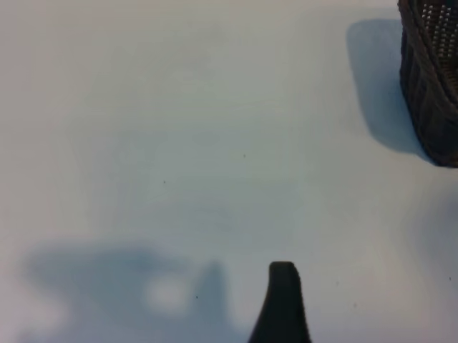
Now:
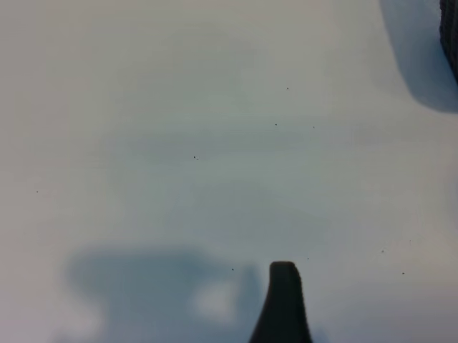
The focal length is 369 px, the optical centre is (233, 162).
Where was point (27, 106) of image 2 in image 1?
[3, 124]
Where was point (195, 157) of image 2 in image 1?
[168, 183]
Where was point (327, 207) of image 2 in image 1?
[289, 237]
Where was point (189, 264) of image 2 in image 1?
[158, 288]
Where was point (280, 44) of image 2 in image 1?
[255, 76]
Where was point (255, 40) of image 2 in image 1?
[231, 70]
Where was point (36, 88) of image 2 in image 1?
[13, 106]
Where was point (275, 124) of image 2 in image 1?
[246, 154]
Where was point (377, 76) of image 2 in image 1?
[341, 113]
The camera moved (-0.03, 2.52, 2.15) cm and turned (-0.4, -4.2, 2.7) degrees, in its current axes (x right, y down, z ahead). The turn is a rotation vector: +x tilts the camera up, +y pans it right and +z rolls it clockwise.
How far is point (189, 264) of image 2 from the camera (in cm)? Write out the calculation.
Match in image 1: (158, 288)
Lens distortion: small
With the camera's turn undone = (158, 288) rotated by (0.4, 4.2, -2.7) degrees = (192, 286)
Parallax in y = 286 - 264 = 22 px
Pixels from centre = 286 - 162 = 124 px
Depth = (focal length × move down - pixels from centre × move ahead) / parallax = (369 × 2.52 - 124 × 2.15) / 22 = (929.88 - 266.6) / 22 = 663.28 / 22 = 30.1 cm
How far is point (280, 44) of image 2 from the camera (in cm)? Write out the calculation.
Match in image 1: (255, 76)
Lens distortion: small
With the camera's turn undone = (255, 76) rotated by (0.4, 4.2, -2.7) degrees = (278, 71)
Parallax in y = 71 - 44 = 27 px
Pixels from centre = 71 - 162 = -91 px
Depth = (focal length × move down - pixels from centre × move ahead) / parallax = (369 × 2.52 - (-91) × 2.15) / 27 = (929.88 - (-195.65)) / 27 = 1125.53 / 27 = 41.7 cm
